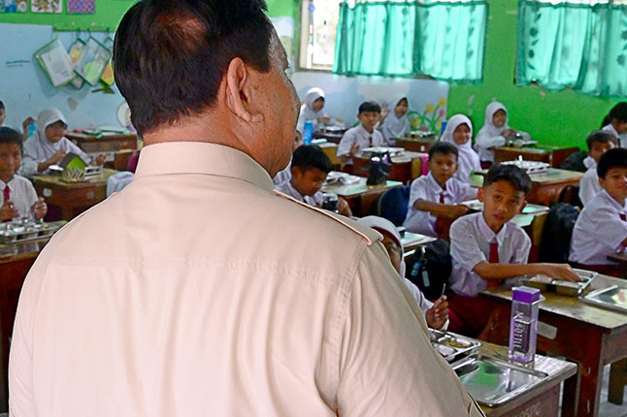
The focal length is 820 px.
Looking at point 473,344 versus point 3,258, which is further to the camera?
point 3,258

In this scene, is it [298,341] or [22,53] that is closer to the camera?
[298,341]

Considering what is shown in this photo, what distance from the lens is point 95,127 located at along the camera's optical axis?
952 cm

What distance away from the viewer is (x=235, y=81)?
39.9 inches

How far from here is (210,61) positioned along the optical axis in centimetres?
101

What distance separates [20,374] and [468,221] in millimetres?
2896

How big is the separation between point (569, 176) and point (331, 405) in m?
5.73

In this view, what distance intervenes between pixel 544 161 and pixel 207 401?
24.7ft

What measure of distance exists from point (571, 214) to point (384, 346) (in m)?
3.93

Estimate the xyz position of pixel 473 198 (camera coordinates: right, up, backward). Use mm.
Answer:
(1143, 75, -5921)

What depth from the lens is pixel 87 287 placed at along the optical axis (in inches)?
40.3

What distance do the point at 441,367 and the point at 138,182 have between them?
45 cm

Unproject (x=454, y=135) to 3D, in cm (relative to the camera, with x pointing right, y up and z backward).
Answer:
(127, 66, -740)

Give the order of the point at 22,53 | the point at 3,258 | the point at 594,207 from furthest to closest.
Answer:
the point at 22,53, the point at 594,207, the point at 3,258

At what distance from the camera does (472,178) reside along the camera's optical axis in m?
6.64

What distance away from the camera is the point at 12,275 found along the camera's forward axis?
3.70 m

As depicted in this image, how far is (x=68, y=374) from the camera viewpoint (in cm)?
106

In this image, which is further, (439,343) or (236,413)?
(439,343)

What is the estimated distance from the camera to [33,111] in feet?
29.4

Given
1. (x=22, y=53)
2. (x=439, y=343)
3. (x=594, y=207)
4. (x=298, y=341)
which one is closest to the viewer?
(x=298, y=341)

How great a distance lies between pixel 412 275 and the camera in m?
3.86

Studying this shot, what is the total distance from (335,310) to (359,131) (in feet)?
25.3

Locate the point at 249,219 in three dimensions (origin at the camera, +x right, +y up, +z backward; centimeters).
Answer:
(-7, -1, -97)
